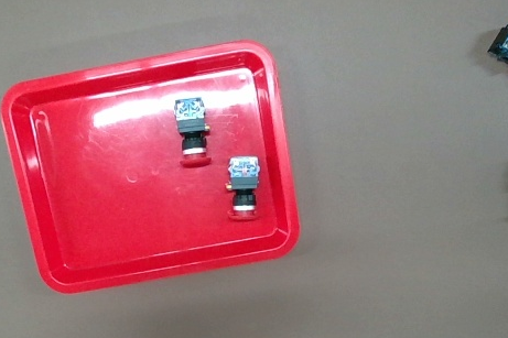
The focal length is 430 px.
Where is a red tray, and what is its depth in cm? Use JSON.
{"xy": [117, 214], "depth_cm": 55.3}
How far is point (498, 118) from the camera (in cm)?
53.8
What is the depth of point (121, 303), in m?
0.574
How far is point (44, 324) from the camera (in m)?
0.578
